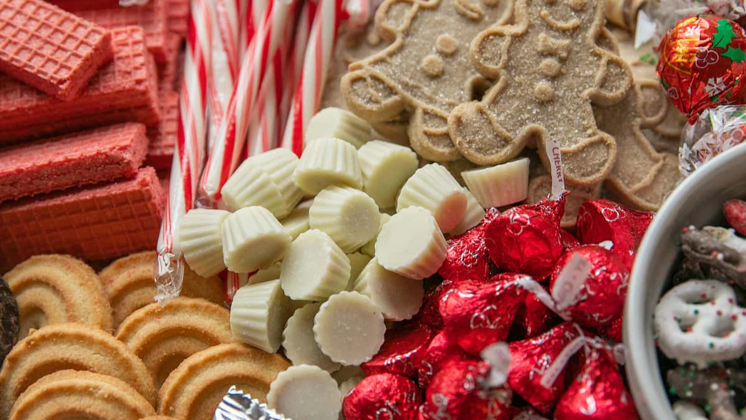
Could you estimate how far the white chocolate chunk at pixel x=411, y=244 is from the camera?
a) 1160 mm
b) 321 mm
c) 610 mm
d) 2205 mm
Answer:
b)
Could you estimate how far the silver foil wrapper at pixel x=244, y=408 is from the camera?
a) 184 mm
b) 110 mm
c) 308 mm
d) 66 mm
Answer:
c)
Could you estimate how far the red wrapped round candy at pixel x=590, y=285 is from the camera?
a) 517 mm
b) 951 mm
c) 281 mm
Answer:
c)
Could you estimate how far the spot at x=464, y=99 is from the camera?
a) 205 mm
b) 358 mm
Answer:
b)
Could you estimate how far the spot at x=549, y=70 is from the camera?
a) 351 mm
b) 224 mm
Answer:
a)
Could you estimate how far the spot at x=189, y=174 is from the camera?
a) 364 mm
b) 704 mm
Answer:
a)
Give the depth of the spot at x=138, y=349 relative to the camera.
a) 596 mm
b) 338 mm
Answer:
b)
